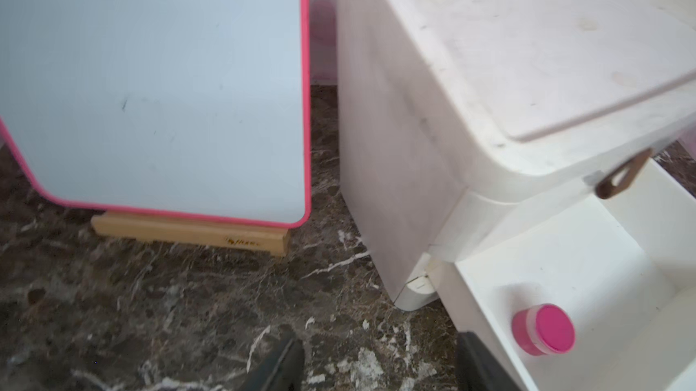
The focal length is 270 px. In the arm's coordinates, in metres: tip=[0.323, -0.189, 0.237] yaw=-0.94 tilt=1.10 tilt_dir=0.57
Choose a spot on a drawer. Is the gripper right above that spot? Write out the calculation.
Drawer: at (664, 290)
Going straight down, the gripper lands at: (352, 381)
Gap right in the picture ≈ 0.302 m
Gap up in the picture ≈ 0.068 m
Picture right, in the arm's axes = (cos(yaw), sin(yaw)) = (cos(-0.94), sin(-0.94)) = (0.590, -0.808)
Picture up, in the arm's axes = (-sin(yaw), cos(yaw)) = (0.808, 0.590)
Move = gap right × picture right + gap up × picture up = 0.302 × (0.590, -0.808) + 0.068 × (0.808, 0.590) = (0.233, -0.204) m
New position = tip + move = (0.323, -0.189) + (0.233, -0.204) = (0.556, -0.393) m
Distance to move = √(0.233² + (-0.204)²) = 0.310 m
Lined up (within 0.02 m)? 0.310 ≥ 0.02, so no
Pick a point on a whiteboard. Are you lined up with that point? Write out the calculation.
Whiteboard: at (153, 88)
Going straight down, the gripper lands at: (352, 381)
Gap right in the picture ≈ -0.183 m
Gap up in the picture ≈ 0.184 m
Picture right, in the arm's axes = (cos(yaw), sin(yaw)) = (cos(-0.94), sin(-0.94)) = (0.590, -0.808)
Picture up, in the arm's axes = (-sin(yaw), cos(yaw)) = (0.808, 0.590)
Move = gap right × picture right + gap up × picture up = -0.183 × (0.590, -0.808) + 0.184 × (0.808, 0.590) = (0.041, 0.256) m
New position = tip + move = (0.323, -0.189) + (0.041, 0.256) = (0.364, 0.067) m
Distance to move = √(0.041² + 0.256²) = 0.259 m
Lined up (within 0.02 m)? 0.259 ≥ 0.02, so no
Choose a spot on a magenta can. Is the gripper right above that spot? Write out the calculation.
Magenta can: at (542, 326)
Going straight down, the gripper lands at: (352, 381)
Gap right in the picture ≈ 0.139 m
Gap up in the picture ≈ 0.028 m
Picture right, in the arm's axes = (cos(yaw), sin(yaw)) = (cos(-0.94), sin(-0.94)) = (0.590, -0.808)
Picture up, in the arm's axes = (-sin(yaw), cos(yaw)) = (0.808, 0.590)
Move = gap right × picture right + gap up × picture up = 0.139 × (0.590, -0.808) + 0.028 × (0.808, 0.590) = (0.105, -0.096) m
New position = tip + move = (0.323, -0.189) + (0.105, -0.096) = (0.428, -0.285) m
Distance to move = √(0.105² + (-0.096)²) = 0.142 m
Lined up (within 0.02 m)? 0.142 ≥ 0.02, so no
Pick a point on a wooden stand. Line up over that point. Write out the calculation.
Wooden stand: at (145, 227)
Going straight down, the gripper lands at: (352, 381)
Gap right in the picture ≈ -0.217 m
Gap up in the picture ≈ 0.119 m
Picture right, in the arm's axes = (cos(yaw), sin(yaw)) = (cos(-0.94), sin(-0.94)) = (0.590, -0.808)
Picture up, in the arm's axes = (-sin(yaw), cos(yaw)) = (0.808, 0.590)
Move = gap right × picture right + gap up × picture up = -0.217 × (0.590, -0.808) + 0.119 × (0.808, 0.590) = (-0.032, 0.246) m
New position = tip + move = (0.323, -0.189) + (-0.032, 0.246) = (0.291, 0.057) m
Distance to move = √((-0.032)² + 0.246²) = 0.248 m
Already lined up (within 0.02 m)? 0.248 ≥ 0.02, so no
